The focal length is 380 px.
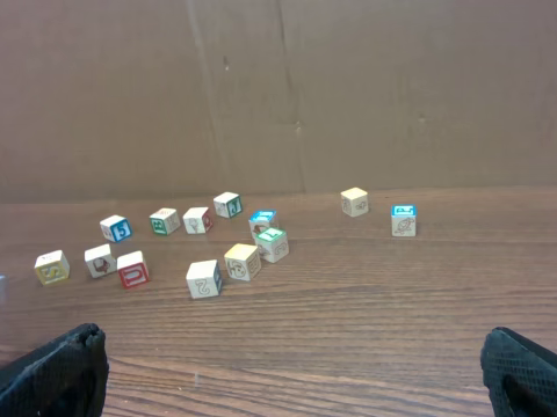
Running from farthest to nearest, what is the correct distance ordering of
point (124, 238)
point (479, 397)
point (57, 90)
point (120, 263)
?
point (57, 90) → point (124, 238) → point (120, 263) → point (479, 397)

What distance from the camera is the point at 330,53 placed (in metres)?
0.55

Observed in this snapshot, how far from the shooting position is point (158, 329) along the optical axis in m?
0.40

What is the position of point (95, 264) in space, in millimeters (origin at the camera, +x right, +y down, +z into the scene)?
(-235, 73, 502)

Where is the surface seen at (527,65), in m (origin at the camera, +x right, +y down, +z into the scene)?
(0.338, -0.195, 0.484)

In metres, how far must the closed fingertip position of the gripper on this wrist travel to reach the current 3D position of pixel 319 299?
0.31

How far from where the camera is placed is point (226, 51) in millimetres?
592

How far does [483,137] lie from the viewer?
1.774 feet

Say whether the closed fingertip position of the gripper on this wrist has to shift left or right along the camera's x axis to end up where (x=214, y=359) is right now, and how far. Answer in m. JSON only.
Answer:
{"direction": "left", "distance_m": 0.064}

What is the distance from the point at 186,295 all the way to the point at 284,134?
0.31m

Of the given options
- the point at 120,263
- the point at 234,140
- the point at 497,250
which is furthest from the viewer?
the point at 234,140

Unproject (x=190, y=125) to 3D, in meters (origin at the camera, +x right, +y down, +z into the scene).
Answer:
(-0.152, -0.146, 0.670)

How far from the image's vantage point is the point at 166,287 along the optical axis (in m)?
0.46

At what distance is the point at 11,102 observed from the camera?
775 mm

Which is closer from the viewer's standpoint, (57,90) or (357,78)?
(357,78)

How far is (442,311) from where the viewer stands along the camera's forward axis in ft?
1.15

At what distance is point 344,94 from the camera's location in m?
0.57

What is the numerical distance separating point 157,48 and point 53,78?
0.23m

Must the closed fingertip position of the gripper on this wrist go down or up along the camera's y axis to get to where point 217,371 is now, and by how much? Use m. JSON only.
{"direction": "down", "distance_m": 0.108}

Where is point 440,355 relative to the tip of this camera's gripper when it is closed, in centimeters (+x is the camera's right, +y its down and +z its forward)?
(12.9, 8.8, 21.1)

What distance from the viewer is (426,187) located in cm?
59.8

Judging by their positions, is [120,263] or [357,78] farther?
[357,78]

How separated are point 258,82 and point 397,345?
444 millimetres

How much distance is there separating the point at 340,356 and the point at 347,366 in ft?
0.04

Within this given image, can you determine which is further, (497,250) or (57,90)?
(57,90)

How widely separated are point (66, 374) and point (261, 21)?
570mm

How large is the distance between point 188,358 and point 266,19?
1.538 ft
